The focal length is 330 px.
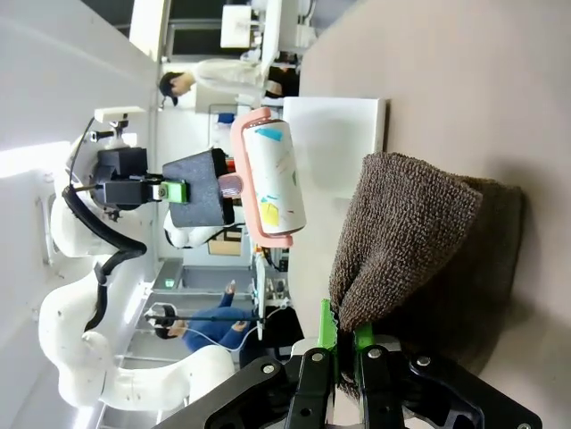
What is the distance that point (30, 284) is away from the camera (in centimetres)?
193.5

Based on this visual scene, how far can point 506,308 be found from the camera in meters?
0.143

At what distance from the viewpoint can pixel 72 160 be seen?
369 millimetres

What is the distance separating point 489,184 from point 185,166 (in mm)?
290

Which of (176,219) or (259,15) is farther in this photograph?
(259,15)

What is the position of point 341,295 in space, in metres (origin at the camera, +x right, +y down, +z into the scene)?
(0.025, 0.029, 0.128)

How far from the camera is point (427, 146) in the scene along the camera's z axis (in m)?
0.231

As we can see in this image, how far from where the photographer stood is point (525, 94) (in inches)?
5.01

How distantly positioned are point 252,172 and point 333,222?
213mm

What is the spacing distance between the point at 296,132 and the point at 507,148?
22.3cm

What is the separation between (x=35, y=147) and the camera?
77.91 inches

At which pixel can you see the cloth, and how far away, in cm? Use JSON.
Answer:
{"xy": [419, 232], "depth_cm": 11.0}

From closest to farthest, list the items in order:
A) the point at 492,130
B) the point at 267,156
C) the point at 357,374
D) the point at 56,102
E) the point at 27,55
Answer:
the point at 357,374
the point at 492,130
the point at 267,156
the point at 27,55
the point at 56,102

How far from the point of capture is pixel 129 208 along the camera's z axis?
37.3 centimetres

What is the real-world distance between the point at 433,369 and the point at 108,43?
165.93 inches

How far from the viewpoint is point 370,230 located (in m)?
0.122

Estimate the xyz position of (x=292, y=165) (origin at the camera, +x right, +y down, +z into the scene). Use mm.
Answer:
(10, -51, 284)

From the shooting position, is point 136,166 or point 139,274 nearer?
point 136,166
